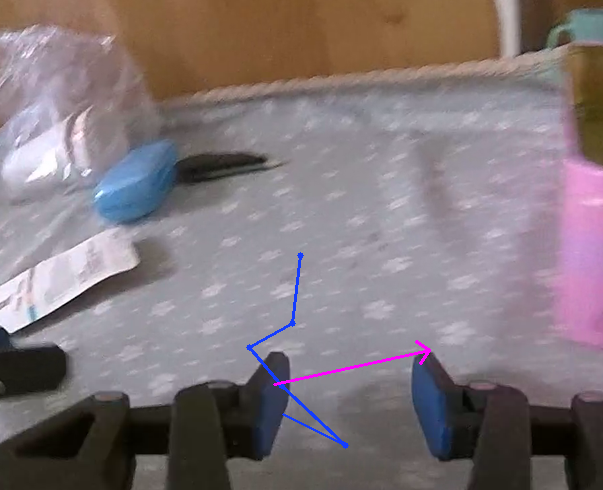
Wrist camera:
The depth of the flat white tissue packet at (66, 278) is 281 mm.
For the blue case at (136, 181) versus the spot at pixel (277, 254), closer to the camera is the spot at pixel (277, 254).
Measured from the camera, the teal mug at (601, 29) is 361 mm away.
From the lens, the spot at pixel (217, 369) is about 200 mm away.
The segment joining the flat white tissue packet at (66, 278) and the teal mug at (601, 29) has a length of 475 mm.
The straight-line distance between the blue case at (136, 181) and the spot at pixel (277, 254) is 145 mm.
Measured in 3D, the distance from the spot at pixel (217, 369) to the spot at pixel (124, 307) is 90 mm.
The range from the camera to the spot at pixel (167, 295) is 264 mm.
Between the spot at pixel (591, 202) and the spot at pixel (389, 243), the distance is 131 mm.
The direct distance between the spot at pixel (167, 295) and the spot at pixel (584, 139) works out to 317 mm.
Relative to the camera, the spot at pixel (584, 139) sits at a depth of 332 mm.
